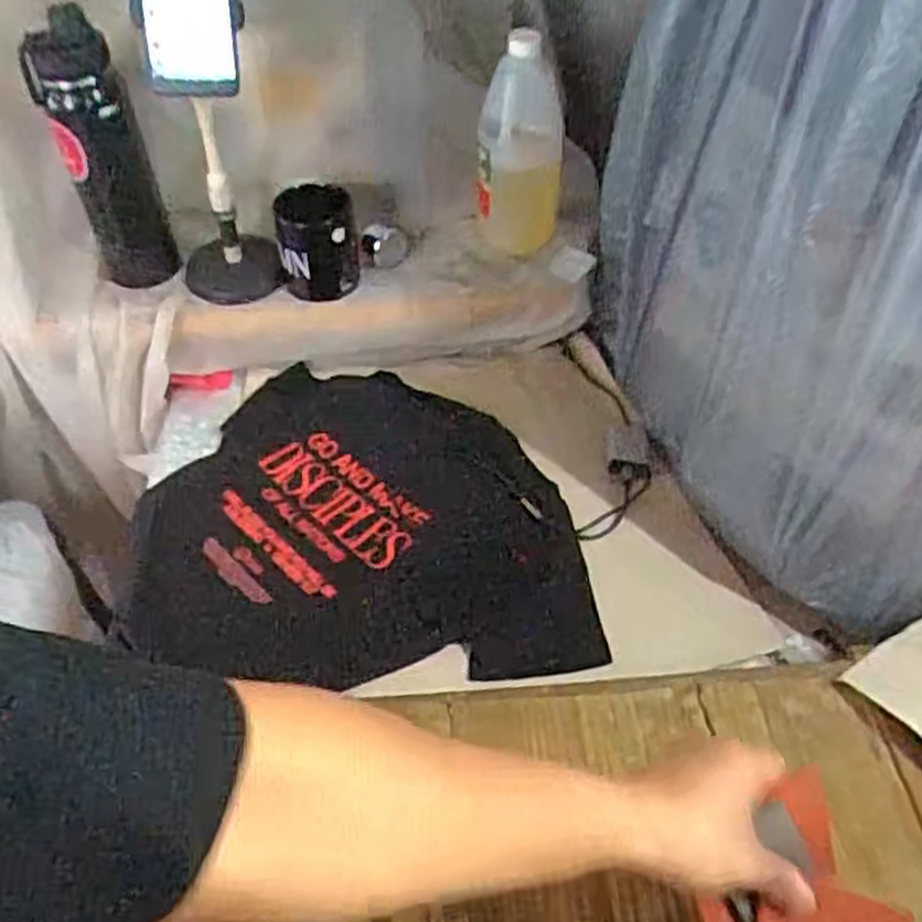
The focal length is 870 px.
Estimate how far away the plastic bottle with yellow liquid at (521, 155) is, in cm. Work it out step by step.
Opposite edges: (520, 28), (520, 256)
Physical size: about 23.8 cm
Size in pixels = 256 - 28 = 228 px
Depth = focal length * physical size / size in pixels = 870 * 23.8 / 228 = 90.8 cm
